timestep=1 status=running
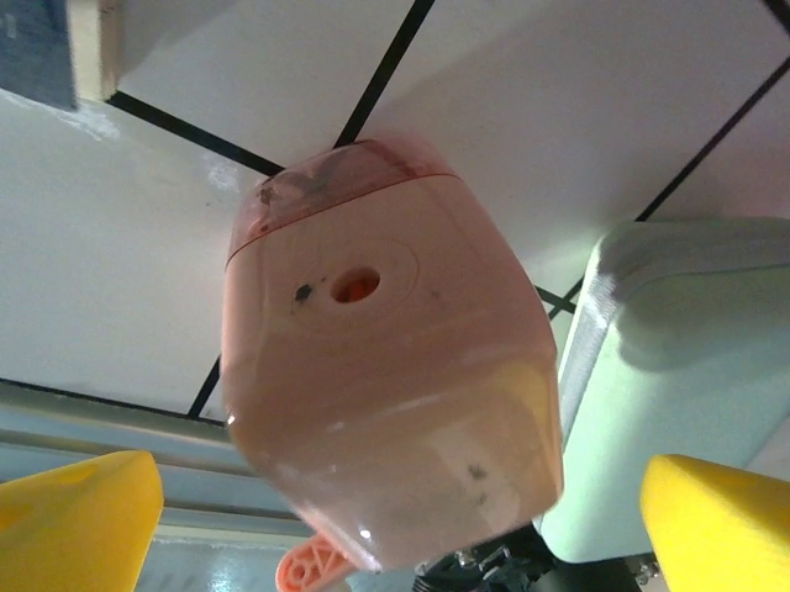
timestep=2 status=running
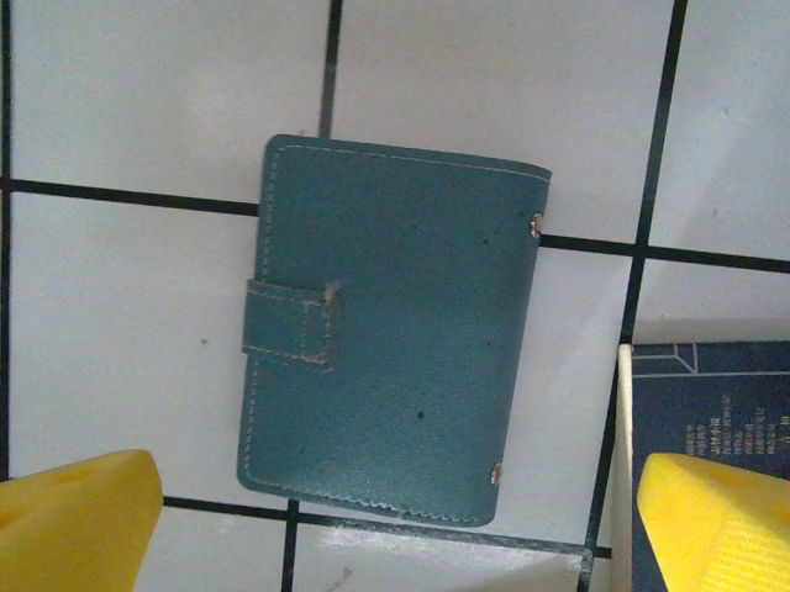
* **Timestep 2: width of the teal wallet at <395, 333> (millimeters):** 79
